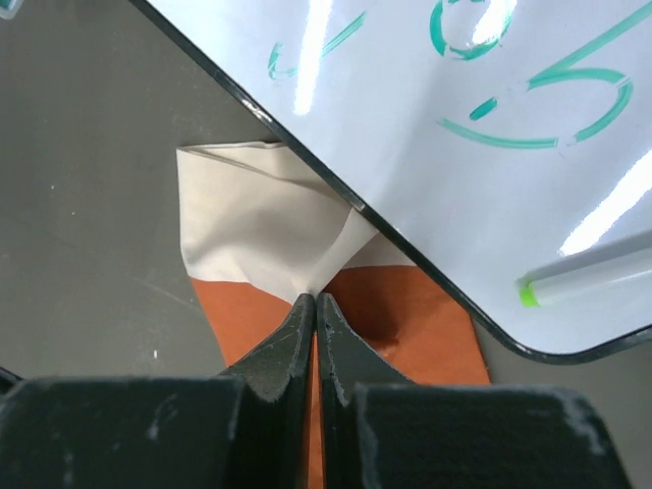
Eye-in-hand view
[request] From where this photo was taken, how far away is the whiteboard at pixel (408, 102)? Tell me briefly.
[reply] Approximately 13.9 cm.
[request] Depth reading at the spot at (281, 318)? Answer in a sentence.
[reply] I'd estimate 25.1 cm.
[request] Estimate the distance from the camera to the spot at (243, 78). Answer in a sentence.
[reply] The spot at (243, 78) sits about 16.0 cm away.
